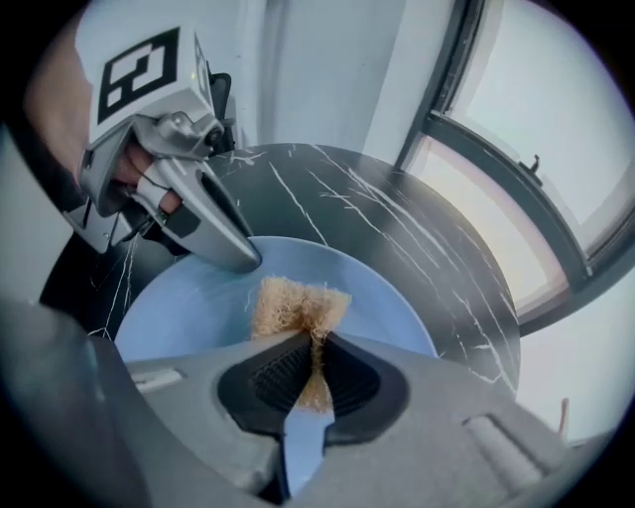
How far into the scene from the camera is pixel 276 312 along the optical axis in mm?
107

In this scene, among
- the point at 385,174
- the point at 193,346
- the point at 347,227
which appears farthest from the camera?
the point at 385,174

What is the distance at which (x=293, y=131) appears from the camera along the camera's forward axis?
25.79 inches

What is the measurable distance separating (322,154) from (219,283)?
0.40 metres

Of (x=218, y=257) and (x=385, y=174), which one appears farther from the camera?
(x=385, y=174)

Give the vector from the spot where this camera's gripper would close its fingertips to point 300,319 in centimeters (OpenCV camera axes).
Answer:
(-0.7, -0.4, -0.1)

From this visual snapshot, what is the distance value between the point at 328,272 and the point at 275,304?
54 mm

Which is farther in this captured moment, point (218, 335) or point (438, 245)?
point (438, 245)

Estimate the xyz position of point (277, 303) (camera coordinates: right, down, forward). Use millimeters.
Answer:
(-32, 38, 109)

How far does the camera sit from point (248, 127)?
636 mm

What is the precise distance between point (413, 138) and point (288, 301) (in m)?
0.72

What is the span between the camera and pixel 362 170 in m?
0.33

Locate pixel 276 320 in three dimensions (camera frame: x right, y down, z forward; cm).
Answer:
(-3.2, 5.1, 10.6)

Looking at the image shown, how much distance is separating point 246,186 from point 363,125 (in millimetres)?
408

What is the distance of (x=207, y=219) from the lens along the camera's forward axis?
0.253ft

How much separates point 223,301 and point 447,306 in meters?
0.25

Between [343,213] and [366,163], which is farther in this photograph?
[366,163]

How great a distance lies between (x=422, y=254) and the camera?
191mm

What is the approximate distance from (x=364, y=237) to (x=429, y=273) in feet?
0.33

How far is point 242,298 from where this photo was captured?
4.69 inches

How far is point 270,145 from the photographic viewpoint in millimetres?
369

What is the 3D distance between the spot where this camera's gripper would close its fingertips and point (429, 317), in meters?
0.13

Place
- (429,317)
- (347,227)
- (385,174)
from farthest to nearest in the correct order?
(385,174), (347,227), (429,317)

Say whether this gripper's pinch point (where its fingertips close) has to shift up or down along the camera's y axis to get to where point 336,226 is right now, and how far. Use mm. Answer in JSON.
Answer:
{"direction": "up", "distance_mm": 89}

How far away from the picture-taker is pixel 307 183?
0.25m

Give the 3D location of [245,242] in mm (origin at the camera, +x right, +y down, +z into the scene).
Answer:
(-56, -9, 108)

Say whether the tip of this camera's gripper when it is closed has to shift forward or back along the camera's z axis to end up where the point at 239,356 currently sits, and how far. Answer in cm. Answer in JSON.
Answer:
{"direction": "back", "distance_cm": 4.6}
